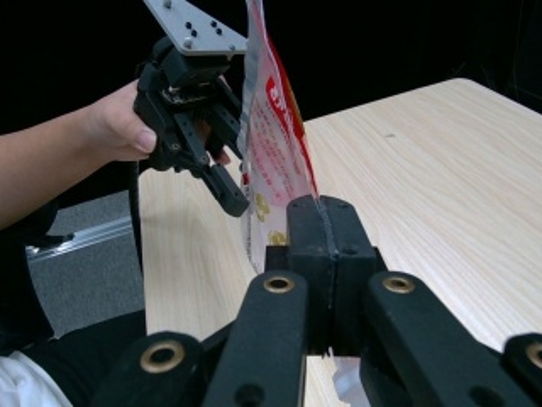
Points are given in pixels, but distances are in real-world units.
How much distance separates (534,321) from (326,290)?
0.320 m

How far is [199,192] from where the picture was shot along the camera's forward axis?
0.517 metres

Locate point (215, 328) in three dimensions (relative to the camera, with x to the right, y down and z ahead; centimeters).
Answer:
(-5.2, 11.9, 35.3)

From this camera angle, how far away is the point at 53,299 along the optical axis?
1.206 metres

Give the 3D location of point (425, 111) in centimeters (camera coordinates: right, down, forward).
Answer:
(25.1, -14.9, 58.4)

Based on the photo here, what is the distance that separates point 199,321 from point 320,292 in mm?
306

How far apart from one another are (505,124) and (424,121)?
0.113 meters

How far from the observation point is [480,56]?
1.379m

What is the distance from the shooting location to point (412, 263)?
372mm

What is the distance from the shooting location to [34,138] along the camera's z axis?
0.367 meters

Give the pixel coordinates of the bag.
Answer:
[275, 126]

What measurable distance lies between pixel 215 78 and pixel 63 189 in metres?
0.222

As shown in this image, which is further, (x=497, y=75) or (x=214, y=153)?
(x=497, y=75)

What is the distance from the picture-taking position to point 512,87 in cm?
139.6

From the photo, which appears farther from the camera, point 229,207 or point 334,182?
point 334,182

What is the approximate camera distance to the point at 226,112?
31.5 cm

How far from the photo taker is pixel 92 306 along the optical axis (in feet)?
3.805

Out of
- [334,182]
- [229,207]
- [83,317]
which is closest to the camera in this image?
[229,207]
